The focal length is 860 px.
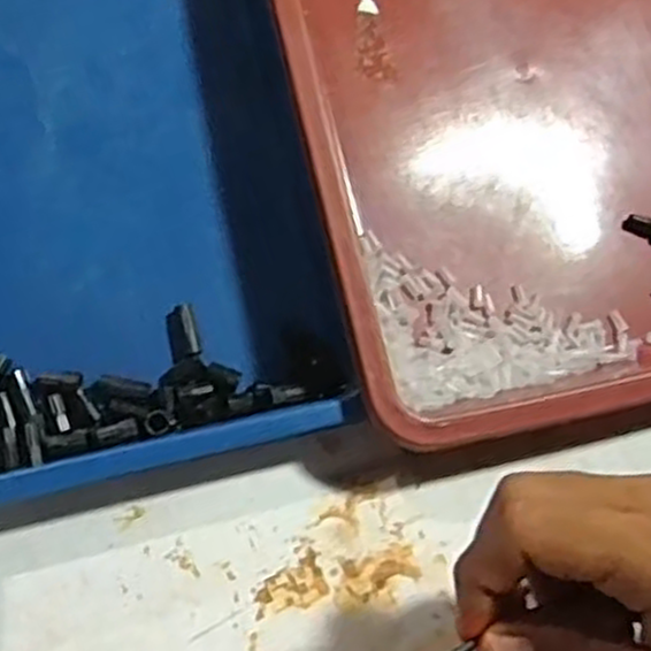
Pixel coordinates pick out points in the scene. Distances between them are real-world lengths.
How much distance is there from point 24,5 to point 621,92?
0.306 m

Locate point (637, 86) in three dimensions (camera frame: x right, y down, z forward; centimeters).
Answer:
(16.8, -12.9, 45.0)

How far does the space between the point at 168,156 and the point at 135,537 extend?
6.64 inches

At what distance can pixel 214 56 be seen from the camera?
411mm

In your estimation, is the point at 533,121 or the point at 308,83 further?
the point at 533,121

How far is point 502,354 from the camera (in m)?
0.395

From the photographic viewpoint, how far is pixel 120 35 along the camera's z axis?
1.328 ft

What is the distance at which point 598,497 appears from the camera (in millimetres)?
262

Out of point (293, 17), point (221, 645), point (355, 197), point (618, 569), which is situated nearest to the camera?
point (618, 569)

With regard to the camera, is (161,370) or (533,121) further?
(533,121)

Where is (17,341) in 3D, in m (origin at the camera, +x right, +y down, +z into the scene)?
(-0.131, 0.005, 0.371)

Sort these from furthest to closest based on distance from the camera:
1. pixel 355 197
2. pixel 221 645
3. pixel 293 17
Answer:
pixel 355 197 > pixel 293 17 > pixel 221 645

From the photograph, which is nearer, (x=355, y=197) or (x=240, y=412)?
(x=240, y=412)

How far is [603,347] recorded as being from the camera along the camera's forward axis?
1.343ft

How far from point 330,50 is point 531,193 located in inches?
4.89

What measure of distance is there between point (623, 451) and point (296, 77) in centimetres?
22.0

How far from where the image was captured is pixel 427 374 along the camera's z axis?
0.382m

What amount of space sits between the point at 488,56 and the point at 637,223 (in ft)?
0.376

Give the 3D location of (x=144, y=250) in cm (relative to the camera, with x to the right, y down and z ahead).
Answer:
(-8.2, -3.5, 39.1)

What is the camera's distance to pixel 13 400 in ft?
1.189

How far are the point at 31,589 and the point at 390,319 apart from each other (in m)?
0.182

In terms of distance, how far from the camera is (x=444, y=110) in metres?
0.426

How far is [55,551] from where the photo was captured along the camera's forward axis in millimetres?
347
